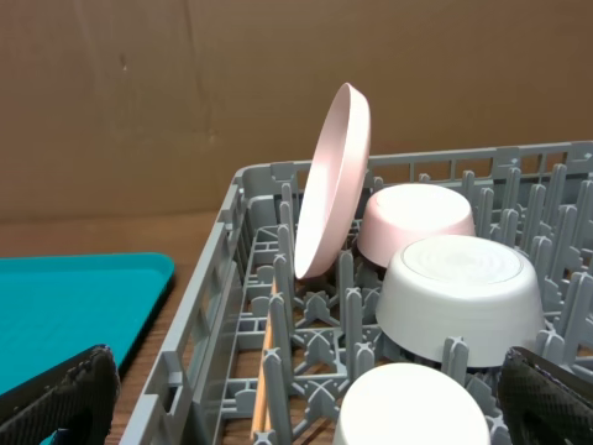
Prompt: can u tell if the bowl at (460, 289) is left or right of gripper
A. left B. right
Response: B.

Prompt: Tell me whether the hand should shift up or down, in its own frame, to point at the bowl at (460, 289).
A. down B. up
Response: A.

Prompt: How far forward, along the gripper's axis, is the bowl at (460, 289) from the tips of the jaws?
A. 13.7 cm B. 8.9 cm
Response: A.

